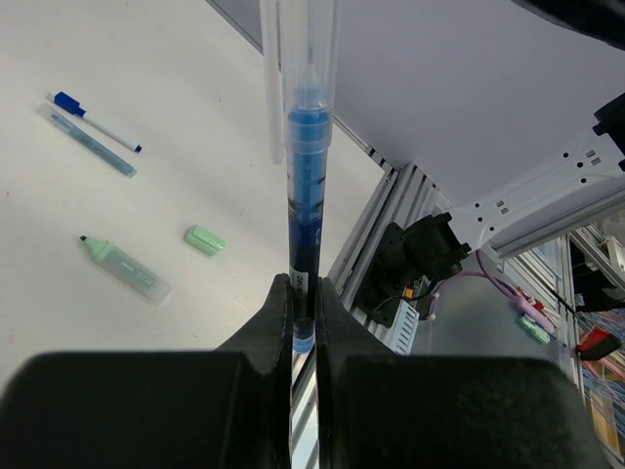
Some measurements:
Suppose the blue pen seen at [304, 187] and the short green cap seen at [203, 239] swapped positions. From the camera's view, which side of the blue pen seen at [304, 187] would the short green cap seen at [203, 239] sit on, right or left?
right
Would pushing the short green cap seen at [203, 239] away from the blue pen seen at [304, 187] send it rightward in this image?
no
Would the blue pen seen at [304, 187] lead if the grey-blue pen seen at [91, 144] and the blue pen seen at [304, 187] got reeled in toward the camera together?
yes
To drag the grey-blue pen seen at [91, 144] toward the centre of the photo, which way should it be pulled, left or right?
right
